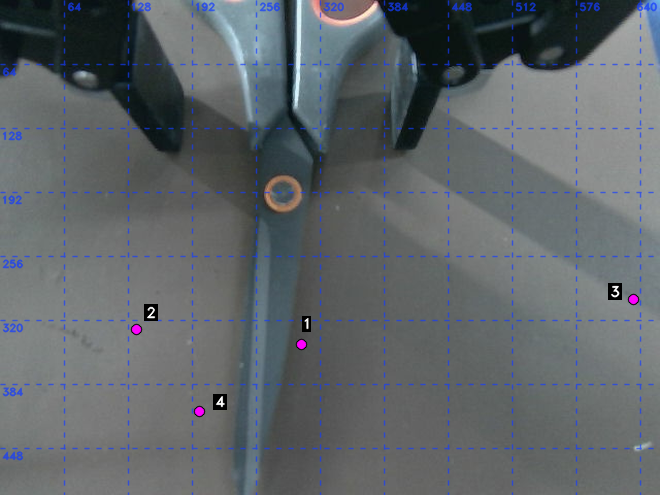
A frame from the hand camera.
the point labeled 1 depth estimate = 5.2 inches
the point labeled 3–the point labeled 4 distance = 5.0 inches
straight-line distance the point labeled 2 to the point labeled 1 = 1.8 inches
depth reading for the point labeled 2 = 5.2 inches
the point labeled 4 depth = 5.1 inches
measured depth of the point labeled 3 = 5.4 inches
